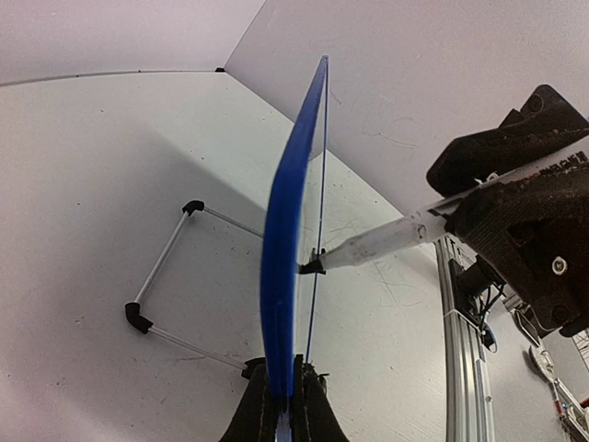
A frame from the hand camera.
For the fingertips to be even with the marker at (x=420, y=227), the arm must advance 0.4 in.
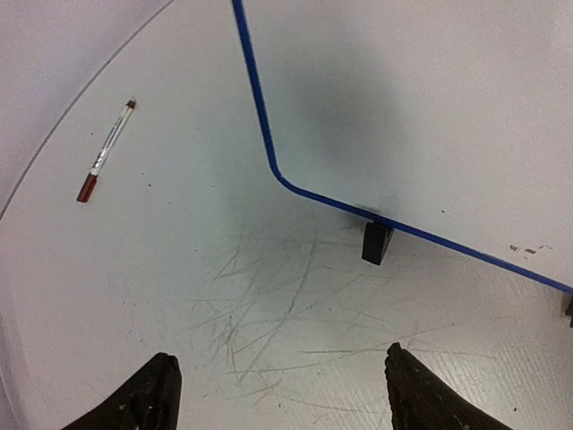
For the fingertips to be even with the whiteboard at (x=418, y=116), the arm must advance 2.5 in.
